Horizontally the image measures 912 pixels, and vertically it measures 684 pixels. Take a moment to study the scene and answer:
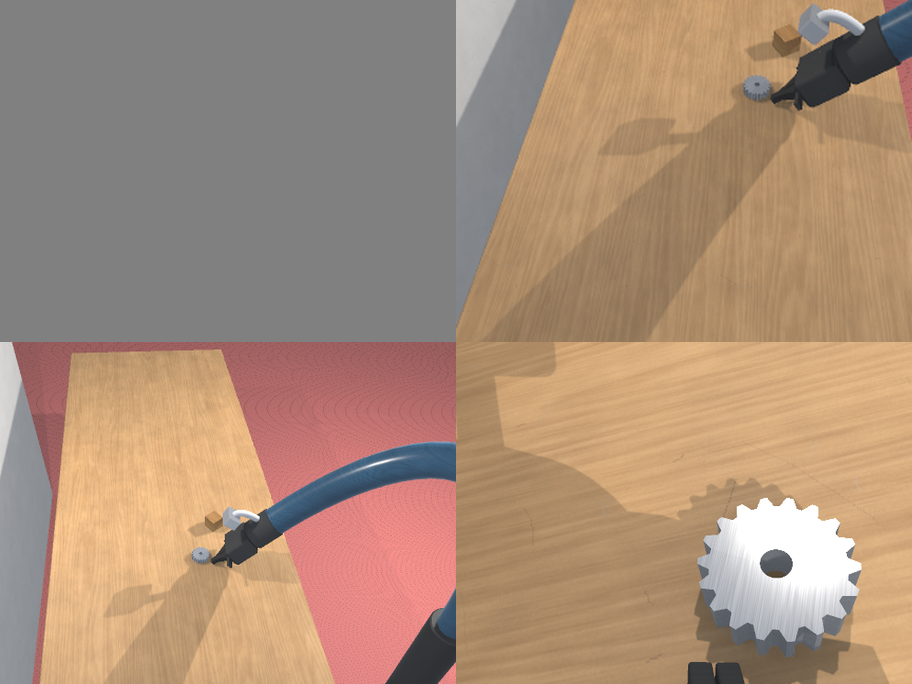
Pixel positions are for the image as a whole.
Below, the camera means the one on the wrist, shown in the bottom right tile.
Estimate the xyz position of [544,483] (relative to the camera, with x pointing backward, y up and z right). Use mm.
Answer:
(-160, 10, -49)

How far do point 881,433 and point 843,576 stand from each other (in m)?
0.059

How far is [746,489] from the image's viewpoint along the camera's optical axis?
146 millimetres

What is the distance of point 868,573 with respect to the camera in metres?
0.126

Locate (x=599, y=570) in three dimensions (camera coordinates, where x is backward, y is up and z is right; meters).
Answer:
(-0.139, -0.017, -0.026)

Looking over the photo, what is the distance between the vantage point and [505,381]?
7.65 inches

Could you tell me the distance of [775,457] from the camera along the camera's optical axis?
15.1 centimetres

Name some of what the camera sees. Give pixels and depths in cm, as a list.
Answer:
- gear (784, 597): 11.2 cm

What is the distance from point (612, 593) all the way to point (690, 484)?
0.043m

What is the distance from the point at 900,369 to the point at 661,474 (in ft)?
0.290

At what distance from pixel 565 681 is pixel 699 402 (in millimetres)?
103

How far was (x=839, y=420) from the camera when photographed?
0.508 ft

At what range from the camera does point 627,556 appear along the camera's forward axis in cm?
14.0

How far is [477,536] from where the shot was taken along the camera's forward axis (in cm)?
15.3

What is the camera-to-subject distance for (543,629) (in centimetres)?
13.1
